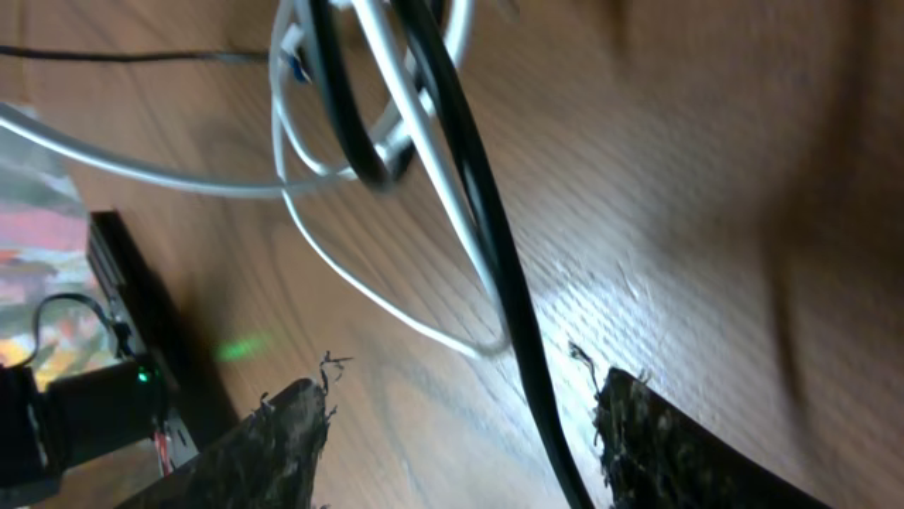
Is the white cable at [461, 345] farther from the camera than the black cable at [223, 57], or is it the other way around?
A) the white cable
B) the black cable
B

